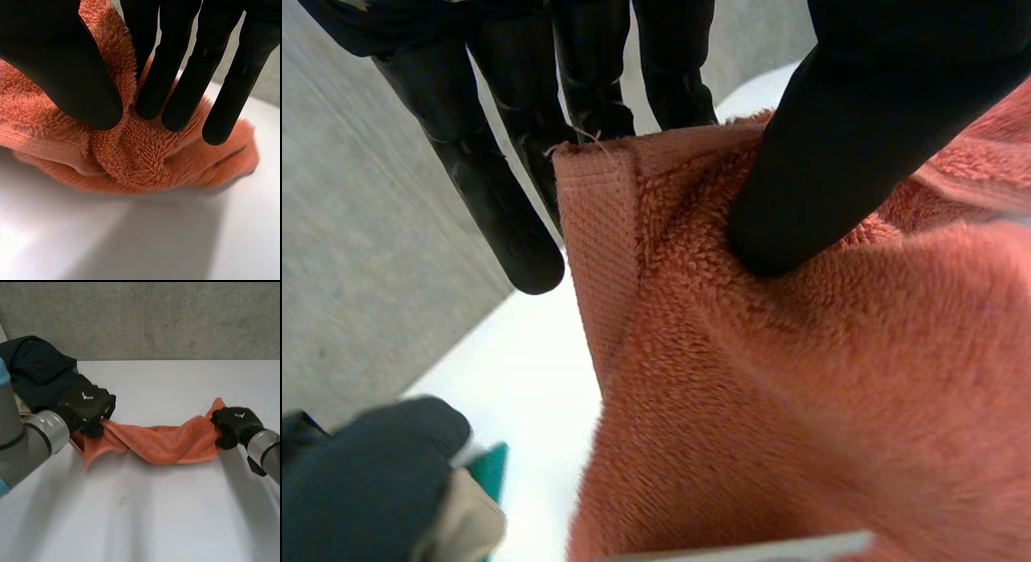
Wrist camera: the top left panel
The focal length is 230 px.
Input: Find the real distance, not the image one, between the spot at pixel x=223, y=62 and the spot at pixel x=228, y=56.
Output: 1.9 centimeters
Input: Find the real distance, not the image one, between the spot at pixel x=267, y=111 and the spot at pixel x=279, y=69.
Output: 11.7 centimeters
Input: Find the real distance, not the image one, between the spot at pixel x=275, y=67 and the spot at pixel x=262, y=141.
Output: 30.5 centimeters
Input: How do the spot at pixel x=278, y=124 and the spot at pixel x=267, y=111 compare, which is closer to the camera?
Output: the spot at pixel x=278, y=124
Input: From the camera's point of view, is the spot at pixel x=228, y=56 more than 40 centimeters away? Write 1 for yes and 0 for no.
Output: 1
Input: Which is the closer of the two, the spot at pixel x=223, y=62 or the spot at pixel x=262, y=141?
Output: the spot at pixel x=262, y=141
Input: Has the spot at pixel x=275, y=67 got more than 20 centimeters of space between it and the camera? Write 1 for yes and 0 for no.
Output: 1
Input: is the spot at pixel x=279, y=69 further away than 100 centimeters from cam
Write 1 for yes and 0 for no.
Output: 0
